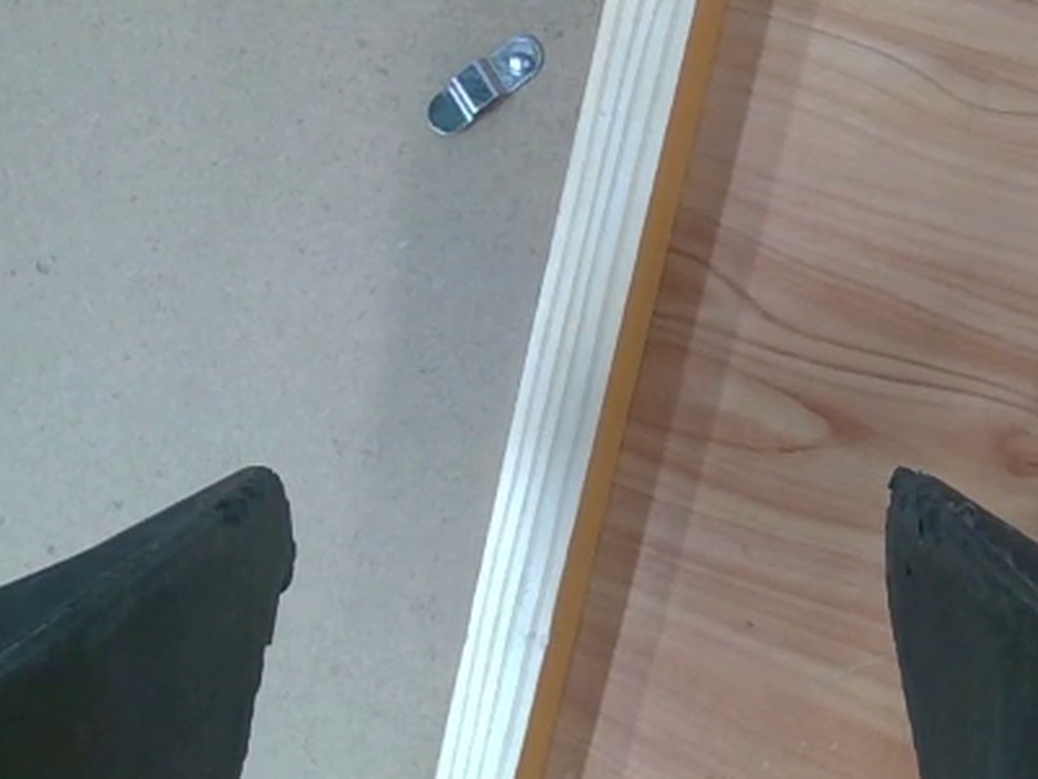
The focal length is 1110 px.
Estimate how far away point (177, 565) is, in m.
0.114
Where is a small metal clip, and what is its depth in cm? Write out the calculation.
Position in the image: (511, 63)
Edges: (429, 124), (540, 42)
Apparent size = sqrt((540 - 429)^2 + (124 - 42)^2) = 138 px
True size: about 2.4 cm
Distance = focal length * true size / apparent size = 1110 * 2.4 / 138 = 19.3 cm
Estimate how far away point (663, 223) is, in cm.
18.8
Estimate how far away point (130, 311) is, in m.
0.219
